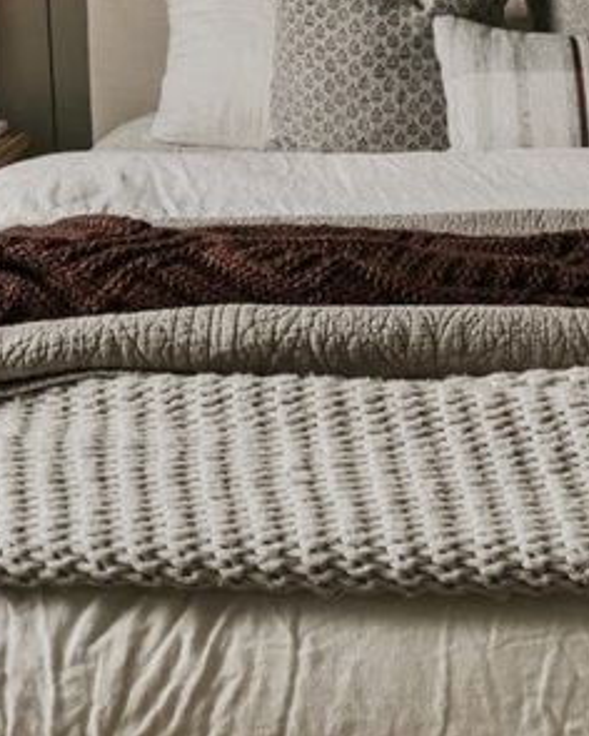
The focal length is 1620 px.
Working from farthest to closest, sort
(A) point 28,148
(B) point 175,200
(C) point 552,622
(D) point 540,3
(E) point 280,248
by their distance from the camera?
(A) point 28,148
(D) point 540,3
(B) point 175,200
(E) point 280,248
(C) point 552,622

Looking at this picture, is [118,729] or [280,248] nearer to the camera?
[118,729]

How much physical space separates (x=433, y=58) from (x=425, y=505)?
1.45 metres

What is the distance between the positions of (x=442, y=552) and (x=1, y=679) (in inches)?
12.0

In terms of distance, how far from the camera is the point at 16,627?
3.68ft

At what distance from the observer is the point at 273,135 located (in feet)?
8.26

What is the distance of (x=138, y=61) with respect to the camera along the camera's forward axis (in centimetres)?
310

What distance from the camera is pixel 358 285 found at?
151 centimetres

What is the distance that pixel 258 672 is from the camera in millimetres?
1099

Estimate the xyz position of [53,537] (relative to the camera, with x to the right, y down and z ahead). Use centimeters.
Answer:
(-16, 11, 112)

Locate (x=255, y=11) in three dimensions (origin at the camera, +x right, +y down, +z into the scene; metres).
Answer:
(-0.07, -0.61, 2.73)

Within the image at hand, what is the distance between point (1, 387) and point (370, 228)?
1.99 feet

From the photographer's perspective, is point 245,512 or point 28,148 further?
point 28,148

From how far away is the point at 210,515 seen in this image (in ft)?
3.67

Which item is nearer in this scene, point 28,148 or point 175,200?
point 175,200

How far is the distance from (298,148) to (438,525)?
144cm

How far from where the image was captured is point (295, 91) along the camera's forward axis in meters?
2.49

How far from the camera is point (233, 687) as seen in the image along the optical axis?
3.60 ft

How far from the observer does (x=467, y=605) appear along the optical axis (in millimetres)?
1105

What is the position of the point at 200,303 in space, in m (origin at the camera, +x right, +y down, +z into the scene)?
(-0.08, -0.06, 1.48)

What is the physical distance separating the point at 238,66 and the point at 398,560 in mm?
1722

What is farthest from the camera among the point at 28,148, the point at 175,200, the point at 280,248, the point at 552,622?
the point at 28,148

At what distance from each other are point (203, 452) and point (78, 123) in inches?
86.0
